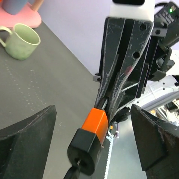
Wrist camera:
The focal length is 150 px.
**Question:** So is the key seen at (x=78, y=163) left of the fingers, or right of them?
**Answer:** left

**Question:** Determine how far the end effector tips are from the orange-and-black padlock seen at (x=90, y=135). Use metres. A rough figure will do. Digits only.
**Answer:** 0.05

